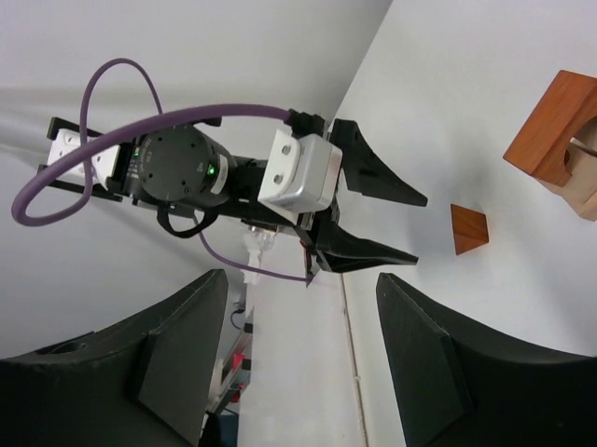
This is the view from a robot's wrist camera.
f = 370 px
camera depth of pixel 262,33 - 0.80 metres
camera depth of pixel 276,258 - 0.99 metres
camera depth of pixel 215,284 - 0.13 metres
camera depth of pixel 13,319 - 1.47 metres
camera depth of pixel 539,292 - 0.27 metres
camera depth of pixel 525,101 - 0.33 metres
